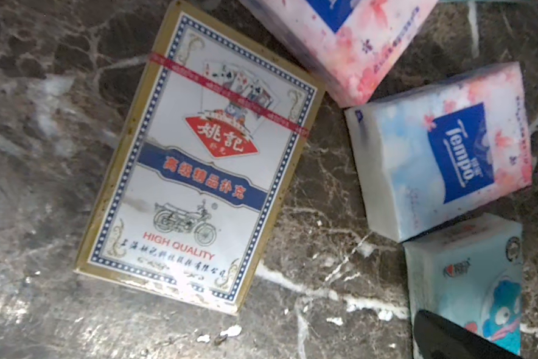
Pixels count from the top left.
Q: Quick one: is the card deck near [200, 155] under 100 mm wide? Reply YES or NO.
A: YES
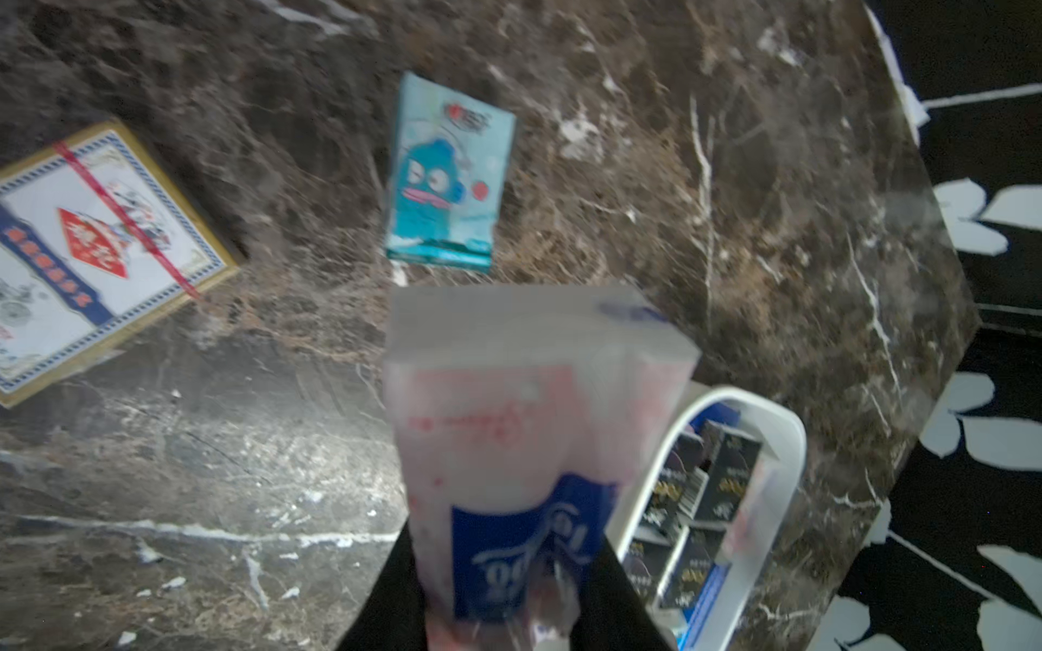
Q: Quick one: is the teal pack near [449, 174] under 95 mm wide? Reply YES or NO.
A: YES
